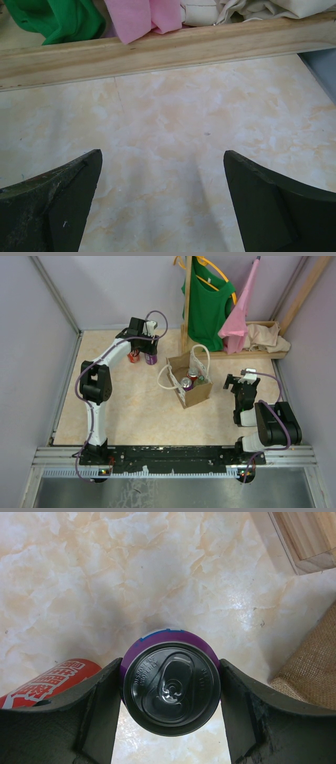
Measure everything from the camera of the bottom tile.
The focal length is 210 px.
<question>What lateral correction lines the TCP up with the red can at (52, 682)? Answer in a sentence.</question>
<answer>With respect to the gripper tips, the lateral displacement of the red can at (52, 682) is 8.7 centimeters to the left.</answer>
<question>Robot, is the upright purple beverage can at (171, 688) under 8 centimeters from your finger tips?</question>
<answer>yes</answer>
